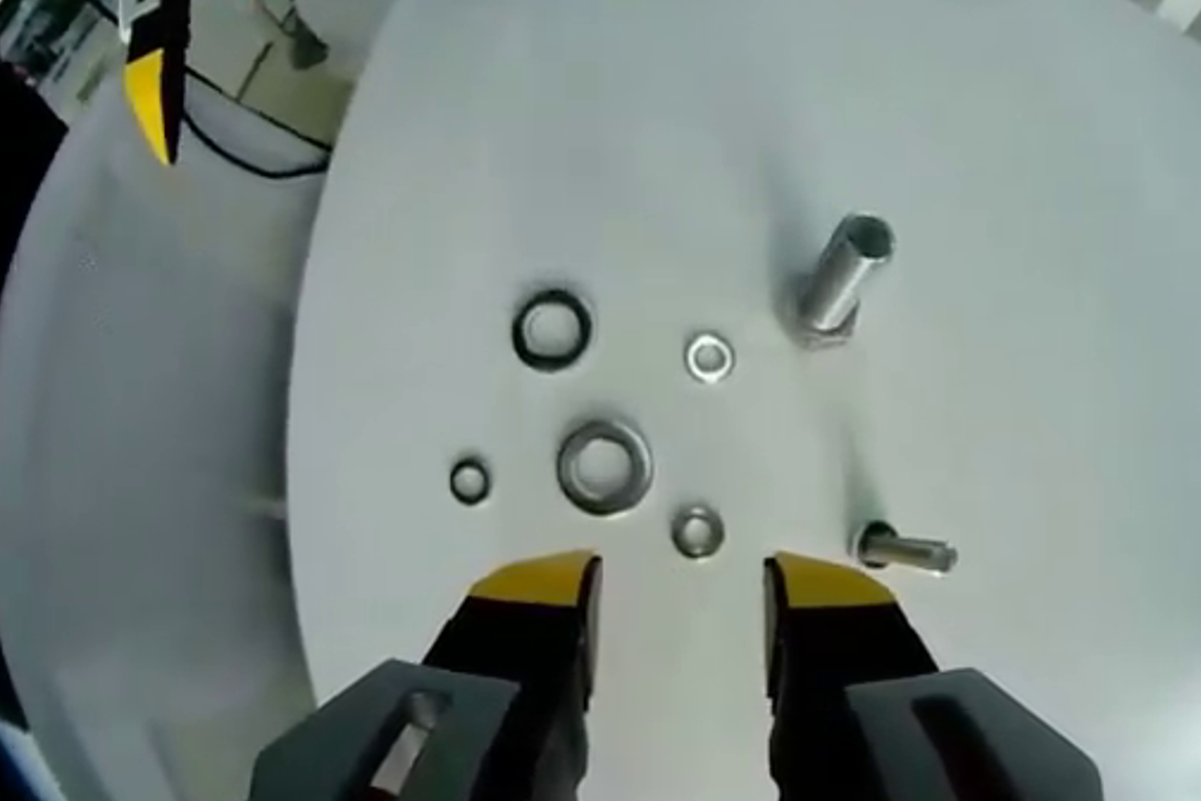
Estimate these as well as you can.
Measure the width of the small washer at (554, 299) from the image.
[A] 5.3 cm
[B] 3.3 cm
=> B
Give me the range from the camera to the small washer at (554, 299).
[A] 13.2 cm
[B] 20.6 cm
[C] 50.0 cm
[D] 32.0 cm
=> B
